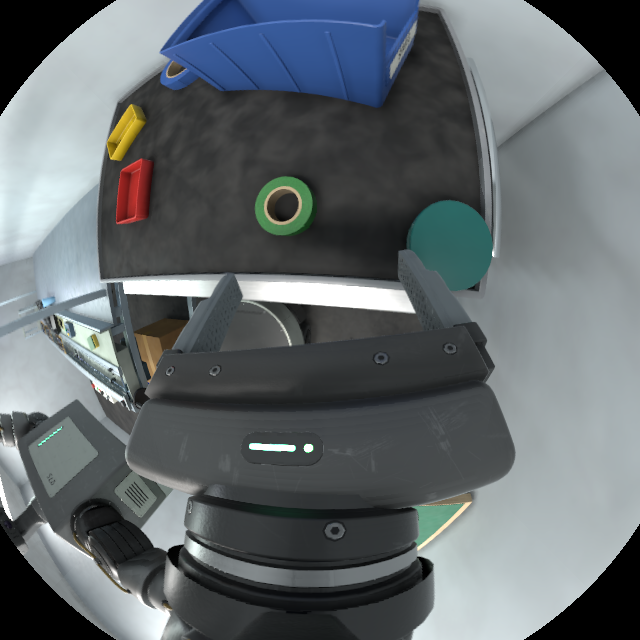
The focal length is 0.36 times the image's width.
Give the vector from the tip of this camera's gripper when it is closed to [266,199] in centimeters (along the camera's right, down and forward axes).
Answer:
(-5.2, -9.2, 5.8)

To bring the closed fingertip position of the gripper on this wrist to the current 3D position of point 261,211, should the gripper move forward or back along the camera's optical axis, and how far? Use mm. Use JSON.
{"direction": "forward", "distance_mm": 63}

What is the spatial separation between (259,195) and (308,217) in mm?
60

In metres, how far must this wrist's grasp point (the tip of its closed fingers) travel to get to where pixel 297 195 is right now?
0.105

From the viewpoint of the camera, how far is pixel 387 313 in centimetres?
114.1

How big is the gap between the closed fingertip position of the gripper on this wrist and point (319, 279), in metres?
0.082

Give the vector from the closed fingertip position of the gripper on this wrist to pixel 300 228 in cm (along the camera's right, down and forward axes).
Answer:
(-1.6, -5.8, 6.1)

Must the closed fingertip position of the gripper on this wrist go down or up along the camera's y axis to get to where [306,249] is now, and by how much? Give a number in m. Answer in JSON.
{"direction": "up", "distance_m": 0.043}

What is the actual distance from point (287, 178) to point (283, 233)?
0.058 m

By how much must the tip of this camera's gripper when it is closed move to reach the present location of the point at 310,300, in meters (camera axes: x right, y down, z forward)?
(-0.009, 0.007, 0.134)

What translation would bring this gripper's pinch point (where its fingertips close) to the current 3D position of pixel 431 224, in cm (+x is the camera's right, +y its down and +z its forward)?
(9.5, -4.8, 1.3)

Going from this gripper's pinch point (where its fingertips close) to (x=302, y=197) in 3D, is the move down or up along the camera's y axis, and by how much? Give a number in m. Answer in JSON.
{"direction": "up", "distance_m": 0.087}

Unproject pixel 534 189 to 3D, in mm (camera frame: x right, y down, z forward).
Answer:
(547, -333, 328)

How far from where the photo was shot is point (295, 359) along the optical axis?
0.065 metres

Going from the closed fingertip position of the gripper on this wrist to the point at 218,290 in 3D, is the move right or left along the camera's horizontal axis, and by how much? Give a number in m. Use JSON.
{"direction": "left", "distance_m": 0.061}

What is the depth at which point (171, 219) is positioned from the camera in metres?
0.259

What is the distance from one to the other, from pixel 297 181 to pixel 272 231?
57 mm

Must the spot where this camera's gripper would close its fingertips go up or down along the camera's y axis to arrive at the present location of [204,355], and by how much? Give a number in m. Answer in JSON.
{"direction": "down", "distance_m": 0.044}

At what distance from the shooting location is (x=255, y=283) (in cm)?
29.4

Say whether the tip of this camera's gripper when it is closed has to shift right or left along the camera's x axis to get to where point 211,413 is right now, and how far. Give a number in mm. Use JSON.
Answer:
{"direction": "left", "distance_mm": 26}
